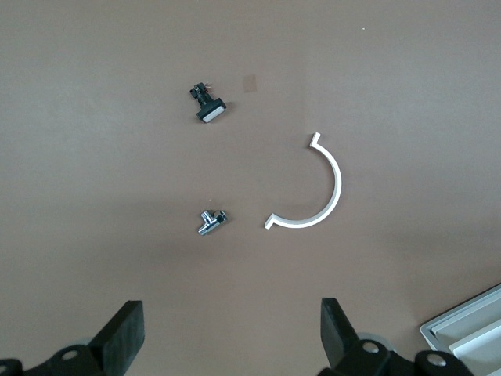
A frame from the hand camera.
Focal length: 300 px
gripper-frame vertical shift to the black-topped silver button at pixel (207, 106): Up: 0.18 m
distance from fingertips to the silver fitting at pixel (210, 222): 0.40 m
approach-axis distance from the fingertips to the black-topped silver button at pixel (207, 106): 0.37 m
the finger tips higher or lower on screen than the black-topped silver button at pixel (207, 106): Lower
